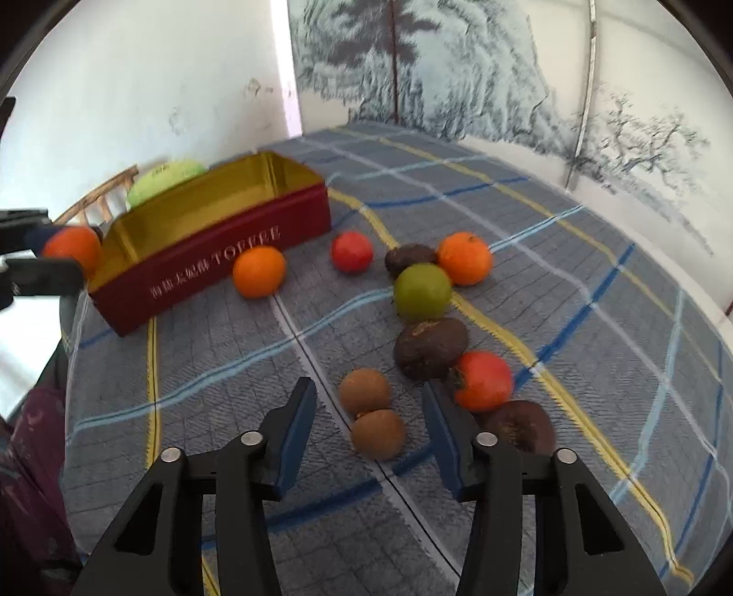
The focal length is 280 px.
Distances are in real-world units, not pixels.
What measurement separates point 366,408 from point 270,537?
0.08 m

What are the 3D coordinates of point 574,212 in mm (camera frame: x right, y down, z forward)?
(295, -140, 305)

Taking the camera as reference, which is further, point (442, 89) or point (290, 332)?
point (442, 89)

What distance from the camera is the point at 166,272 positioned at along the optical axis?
7.03 inches

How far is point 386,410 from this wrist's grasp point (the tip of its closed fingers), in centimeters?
1.3

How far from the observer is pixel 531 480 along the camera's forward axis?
5.8cm

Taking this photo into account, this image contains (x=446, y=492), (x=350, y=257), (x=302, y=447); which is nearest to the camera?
(x=302, y=447)

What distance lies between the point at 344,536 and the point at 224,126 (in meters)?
1.22

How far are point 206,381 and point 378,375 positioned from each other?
0.11 m

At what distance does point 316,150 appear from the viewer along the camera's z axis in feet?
1.52

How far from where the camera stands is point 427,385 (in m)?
0.10

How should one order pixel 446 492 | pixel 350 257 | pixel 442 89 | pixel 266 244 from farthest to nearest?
pixel 442 89, pixel 266 244, pixel 350 257, pixel 446 492

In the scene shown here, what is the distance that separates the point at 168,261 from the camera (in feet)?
0.57

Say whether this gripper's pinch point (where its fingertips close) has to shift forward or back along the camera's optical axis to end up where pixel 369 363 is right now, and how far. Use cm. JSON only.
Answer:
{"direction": "forward", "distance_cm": 3.2}

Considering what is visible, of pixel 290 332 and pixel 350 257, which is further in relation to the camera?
pixel 350 257

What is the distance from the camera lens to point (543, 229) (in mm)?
265

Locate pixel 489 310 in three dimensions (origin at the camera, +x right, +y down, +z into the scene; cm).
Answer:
(8.6, 0.0, 18.6)

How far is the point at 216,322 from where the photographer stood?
0.19 metres

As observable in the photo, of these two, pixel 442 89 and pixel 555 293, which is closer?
pixel 555 293

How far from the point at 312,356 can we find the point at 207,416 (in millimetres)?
75

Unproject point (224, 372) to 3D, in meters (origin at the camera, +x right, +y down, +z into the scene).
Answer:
(-0.089, 0.039, 0.158)

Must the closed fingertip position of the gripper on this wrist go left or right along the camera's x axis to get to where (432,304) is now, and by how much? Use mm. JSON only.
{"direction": "right", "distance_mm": 36}

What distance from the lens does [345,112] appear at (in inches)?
30.39

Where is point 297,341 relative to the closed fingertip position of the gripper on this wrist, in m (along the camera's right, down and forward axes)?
(-0.045, -0.017, 0.044)

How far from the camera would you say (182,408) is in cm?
13.9

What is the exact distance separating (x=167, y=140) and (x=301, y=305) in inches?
41.39

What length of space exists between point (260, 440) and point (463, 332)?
108 millimetres
